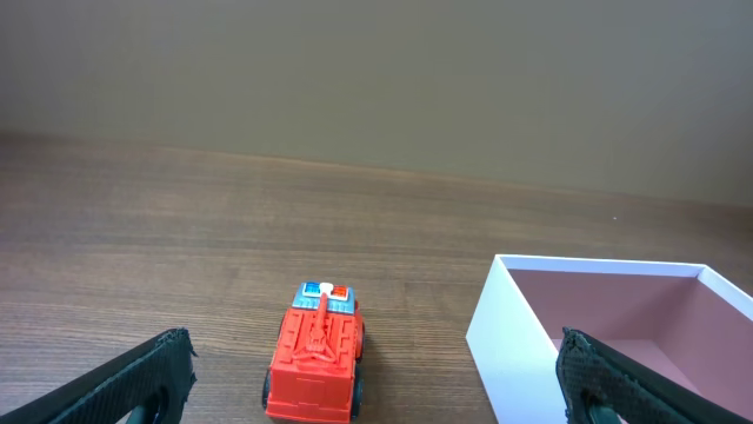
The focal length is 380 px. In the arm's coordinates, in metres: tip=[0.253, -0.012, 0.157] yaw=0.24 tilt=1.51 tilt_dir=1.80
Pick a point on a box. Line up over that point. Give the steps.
Box: pixel (662, 310)
Spot straight below the gripper: below the picture
Error right in the picture: about 0.269 m
Error up in the picture: about 0.178 m
Picture right, in the arm's axes = (cos(yaw), sin(yaw)) = (cos(0.24), sin(0.24)) = (0.971, 0.238)
Picture up, in the arm's axes = (-sin(yaw), cos(yaw)) = (-0.238, 0.971)
Move = error right * picture right + error up * picture up = 0.269 * (0.971, 0.238) + 0.178 * (-0.238, 0.971) = (0.219, 0.237) m
New position = tip + move = (0.253, -0.012) + (0.219, 0.237) = (0.472, 0.225) m
Distance to move = sqrt(0.219^2 + 0.237^2) = 0.323 m
Lined up already (within 0.02 m)? 0.323 >= 0.02, so no
